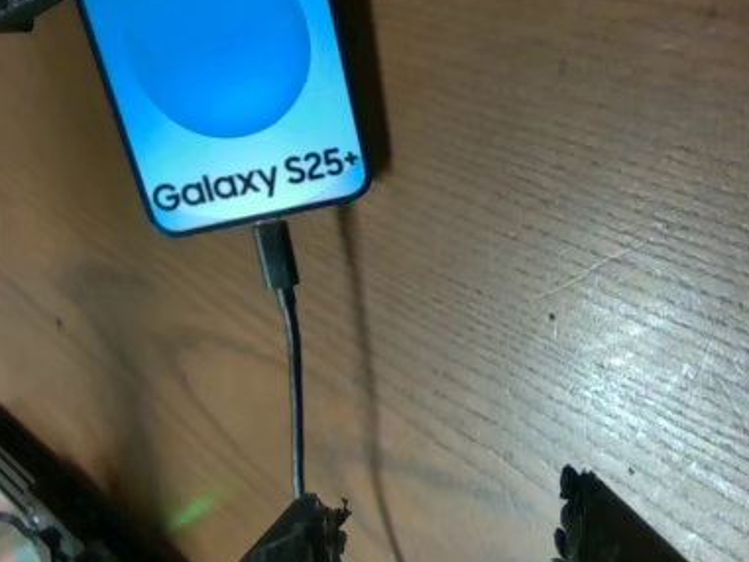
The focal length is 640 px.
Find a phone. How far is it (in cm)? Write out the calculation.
Pixel: (211, 26)
Opposite edges: (112, 101), (341, 51)
Span in the image = sqrt((341 - 112)^2 + (101 - 51)^2) = 234 px
Physical span ≈ 7.2 cm
Depth = focal length * physical span / span in the image = 640 * 7.2 / 234 = 19.7 cm
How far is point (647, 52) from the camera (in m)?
0.158
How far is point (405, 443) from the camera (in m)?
0.251
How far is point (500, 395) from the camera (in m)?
0.217
